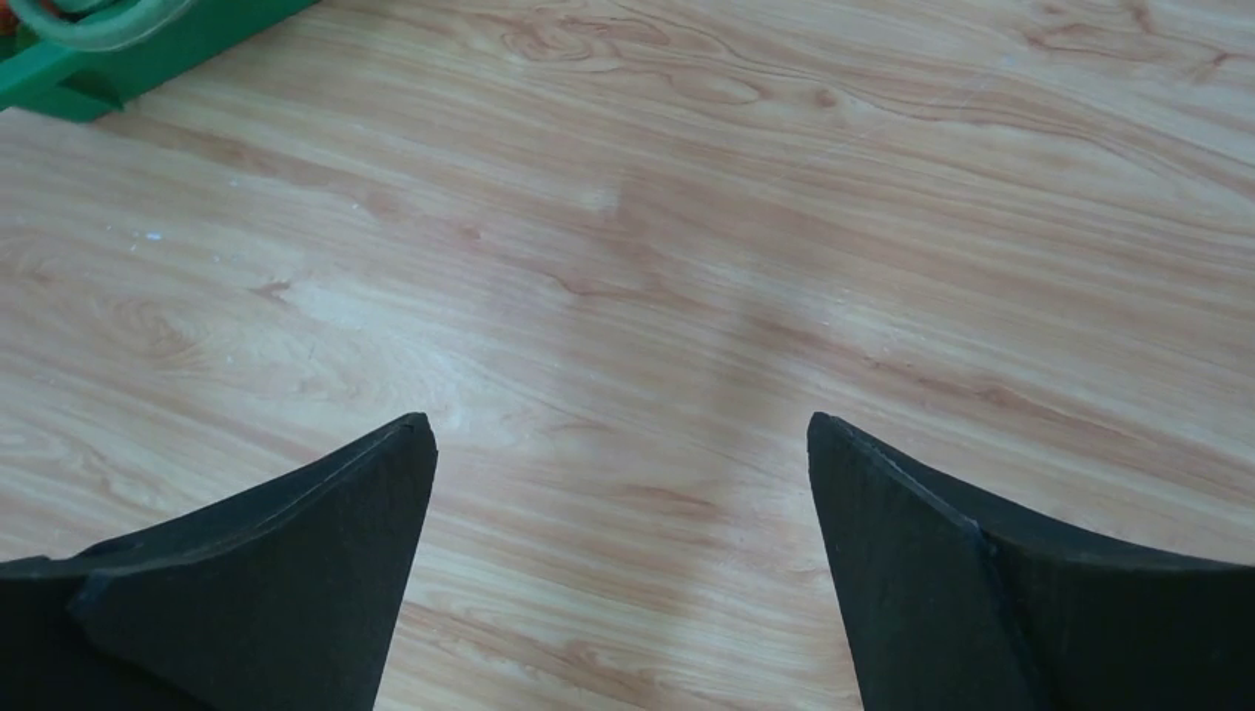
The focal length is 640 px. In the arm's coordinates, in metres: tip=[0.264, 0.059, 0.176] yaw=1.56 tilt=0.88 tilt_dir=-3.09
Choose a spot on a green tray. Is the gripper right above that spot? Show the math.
Green tray: at (71, 85)
Where the gripper would land: (641, 389)
Error right in the picture ≈ -0.270 m
Error up in the picture ≈ 0.149 m
Picture right, in the arm's axes = (cos(yaw), sin(yaw)) = (cos(1.56), sin(1.56)) = (0.011, 1.000)
Picture up, in the arm's axes = (-sin(yaw), cos(yaw)) = (-1.000, 0.011)
Move = error right × picture right + error up × picture up = -0.270 × (0.011, 1.000) + 0.149 × (-1.000, 0.011) = (-0.152, -0.268) m
Target = tip + move = (0.264, 0.059) + (-0.152, -0.268) = (0.112, -0.209) m
Distance to move = √((-0.152)² + (-0.268)²) = 0.308 m
Lined up (within 0.02 m)? 0.308 ≥ 0.02, so no
